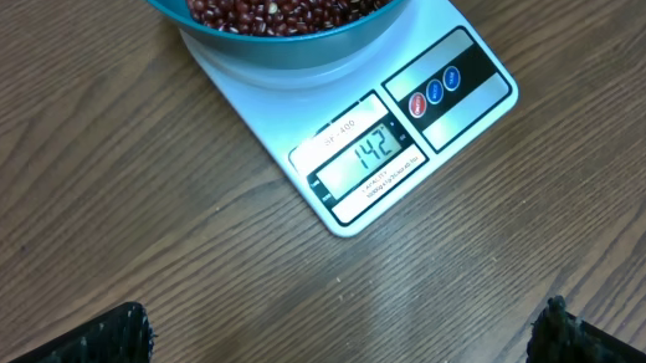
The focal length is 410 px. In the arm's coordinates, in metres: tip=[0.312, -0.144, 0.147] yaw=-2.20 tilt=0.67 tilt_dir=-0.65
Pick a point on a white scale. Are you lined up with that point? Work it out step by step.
White scale: at (362, 121)
Going straight down, the gripper lands at: (342, 294)
Gap right in the image ≈ 0.011 m
Gap up in the image ≈ 0.102 m
Image right, in the arm's axes = (cos(yaw), sin(yaw)) = (cos(-2.20), sin(-2.20)) = (-0.589, -0.808)
Image up, in the arm's axes = (-sin(yaw), cos(yaw)) = (0.808, -0.589)
Move = gap right * image right + gap up * image up = 0.011 * (-0.589, -0.808) + 0.102 * (0.808, -0.589) = (0.076, -0.069) m
Target = tip + move = (0.312, -0.144) + (0.076, -0.069) = (0.388, -0.213) m
Length of the move = sqrt(0.076^2 + (-0.069)^2) = 0.103 m
Lined up (within 0.02 m)? 0.103 >= 0.02, so no
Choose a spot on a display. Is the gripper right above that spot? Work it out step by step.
Display: at (362, 158)
Going straight down, the gripper lands at: (342, 294)
Gap right in the image ≈ 0.011 m
Gap up in the image ≈ 0.080 m
Image right, in the arm's axes = (cos(yaw), sin(yaw)) = (cos(-2.20), sin(-2.20)) = (-0.589, -0.808)
Image up, in the arm's axes = (-sin(yaw), cos(yaw)) = (0.808, -0.589)
Move = gap right * image right + gap up * image up = 0.011 * (-0.589, -0.808) + 0.080 * (0.808, -0.589) = (0.058, -0.056) m
Target = tip + move = (0.312, -0.144) + (0.058, -0.056) = (0.370, -0.200) m
Length of the move = sqrt(0.058^2 + (-0.056)^2) = 0.081 m
Lined up (within 0.02 m)? 0.081 >= 0.02, so no
